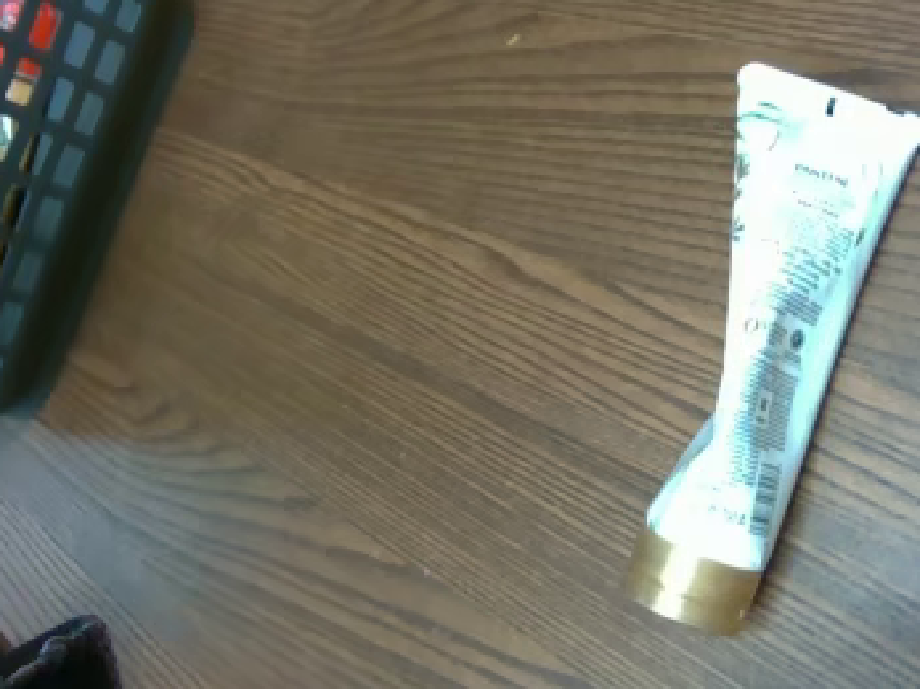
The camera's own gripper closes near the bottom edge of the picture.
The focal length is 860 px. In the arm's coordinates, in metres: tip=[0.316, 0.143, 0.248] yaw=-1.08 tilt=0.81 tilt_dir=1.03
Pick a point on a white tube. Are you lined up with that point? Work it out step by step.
White tube: at (831, 147)
Going straight down, the gripper lands at: (864, 595)
Gap right in the picture ≈ 0.007 m (measured in the arm's xy plane; from this camera angle, the point appears left of the landing spot)
Gap up in the picture ≈ 0.160 m
Picture right, in the arm's axes = (cos(yaw), sin(yaw)) = (cos(-1.08), sin(-1.08)) = (0.471, -0.882)
Picture up, in the arm's axes = (-sin(yaw), cos(yaw)) = (0.882, 0.471)
Move = gap right × picture right + gap up × picture up = 0.007 × (0.471, -0.882) + 0.160 × (0.882, 0.471) = (0.144, 0.069) m
New position = tip + move = (0.316, 0.143) + (0.144, 0.069) = (0.460, 0.212) m
Distance to move = √(0.144² + 0.069²) = 0.160 m
Lined up (within 0.02 m)? 0.160 ≥ 0.02, so no
